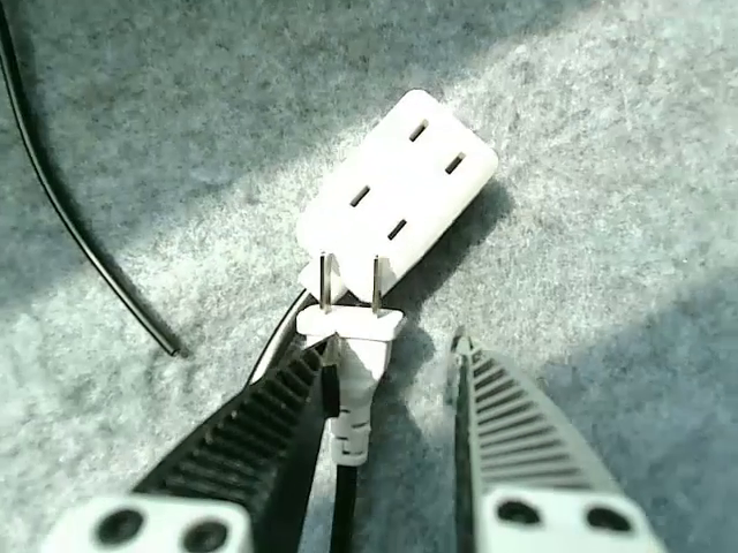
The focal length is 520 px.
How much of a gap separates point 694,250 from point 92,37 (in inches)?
7.16

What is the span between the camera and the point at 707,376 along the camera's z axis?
145 millimetres

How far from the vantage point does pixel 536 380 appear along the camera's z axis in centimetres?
14.2

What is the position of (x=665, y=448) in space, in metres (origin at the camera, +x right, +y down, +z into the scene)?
(0.081, 0.047, 0.142)

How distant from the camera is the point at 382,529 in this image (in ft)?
0.446

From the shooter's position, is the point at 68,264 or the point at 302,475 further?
the point at 68,264

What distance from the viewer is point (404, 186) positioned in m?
0.128

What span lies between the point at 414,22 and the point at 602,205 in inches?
3.00

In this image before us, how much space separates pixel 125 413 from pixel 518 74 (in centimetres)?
14.4

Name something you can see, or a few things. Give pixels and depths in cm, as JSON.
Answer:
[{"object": "white outlet socket", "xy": [398, 190], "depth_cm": 12.8}, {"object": "white two-prong plug", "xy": [346, 328], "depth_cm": 12.3}]

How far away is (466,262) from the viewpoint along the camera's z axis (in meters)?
0.145

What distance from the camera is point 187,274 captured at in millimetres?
141

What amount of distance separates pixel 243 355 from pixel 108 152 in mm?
67

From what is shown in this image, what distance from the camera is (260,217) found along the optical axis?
0.472 feet

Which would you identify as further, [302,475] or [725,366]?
[725,366]

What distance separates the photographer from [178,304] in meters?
0.140

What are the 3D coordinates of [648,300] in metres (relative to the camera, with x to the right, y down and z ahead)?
(0.079, 0.006, 0.147)

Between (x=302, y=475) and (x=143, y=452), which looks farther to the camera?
(x=143, y=452)
